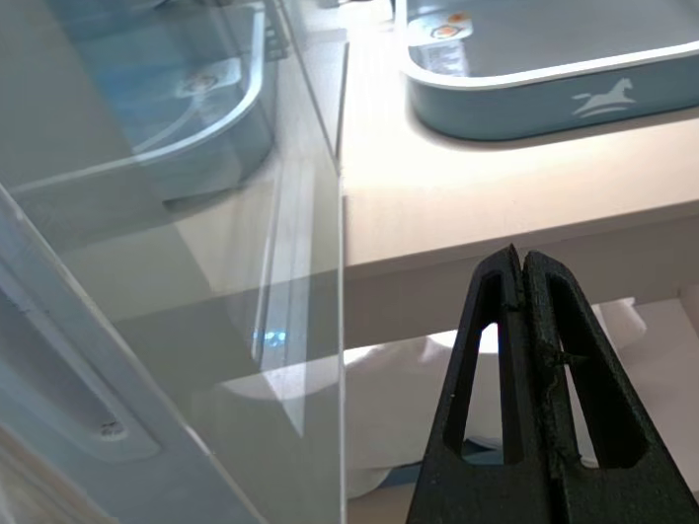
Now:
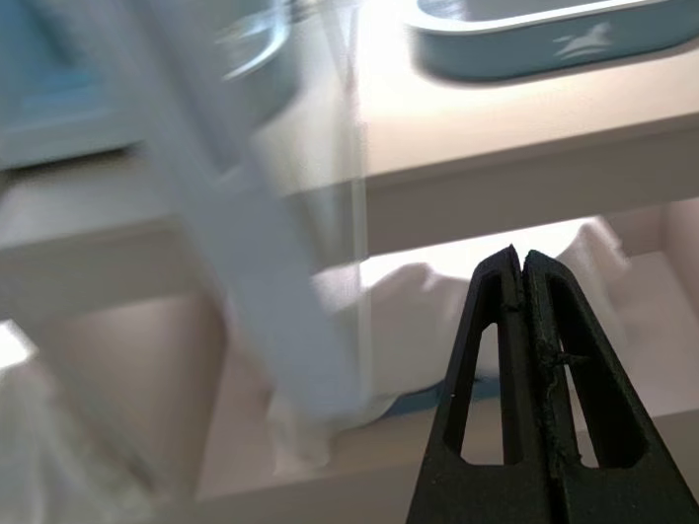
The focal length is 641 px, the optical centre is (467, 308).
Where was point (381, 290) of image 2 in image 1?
[369, 363]
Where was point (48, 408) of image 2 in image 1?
[5, 486]
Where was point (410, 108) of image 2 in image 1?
[405, 174]
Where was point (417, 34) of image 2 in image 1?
[412, 84]
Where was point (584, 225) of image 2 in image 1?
hidden
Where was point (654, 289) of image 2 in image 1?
[671, 342]
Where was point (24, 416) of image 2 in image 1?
out of view
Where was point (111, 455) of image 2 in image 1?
out of view
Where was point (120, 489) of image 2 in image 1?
out of view
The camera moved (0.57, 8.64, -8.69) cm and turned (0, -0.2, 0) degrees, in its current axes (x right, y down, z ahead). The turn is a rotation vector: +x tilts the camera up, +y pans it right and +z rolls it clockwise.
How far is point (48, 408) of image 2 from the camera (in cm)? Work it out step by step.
Match in image 1: (5, 486)
Lens distortion: small
Corrected for the turn = (5, 486) rotated by (0, 0.2, 0) degrees = (8, 486)
Disparity in y = 486 − 408 = 78 px
Pixels from centre = 486 − 308 = 178 px
Depth = (focal length × move down − pixels from centre × move ahead) / disparity = (641 × 8.64 − 178 × (-8.69)) / 78 = (5538.24 − (-1546.82)) / 78 = 7085.06 / 78 = 90.8 cm
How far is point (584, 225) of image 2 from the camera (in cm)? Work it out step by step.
Match in image 1: hidden, so can't triangulate
Depth ≈ 87.1 cm
